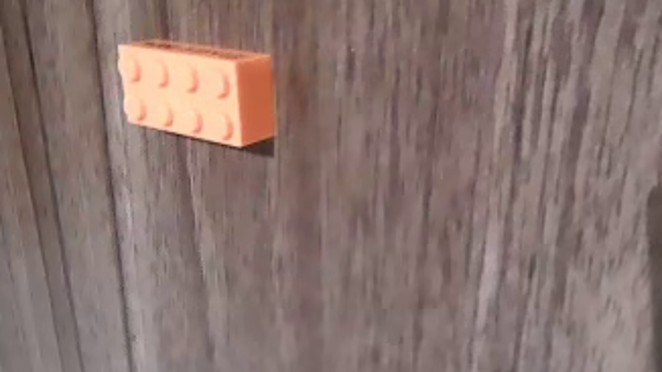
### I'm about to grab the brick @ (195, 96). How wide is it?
Roughly 1.8 cm

